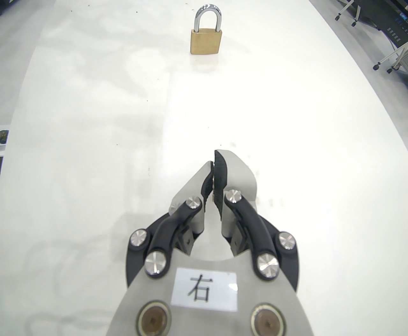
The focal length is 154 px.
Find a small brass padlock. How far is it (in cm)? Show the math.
Location: (206, 38)
Opposite edges: (193, 28), (221, 31)
Size in pixels = sqrt((221 - 193)^2 + (31 - 28)^2) = 28 px
True size ≈ 4.0 cm
Distance = focal length * true size / size in pixels = 154 * 4.0 / 28 = 22.0 cm
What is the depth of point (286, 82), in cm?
24.4
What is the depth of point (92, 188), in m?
0.15
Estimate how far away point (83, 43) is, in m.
0.22
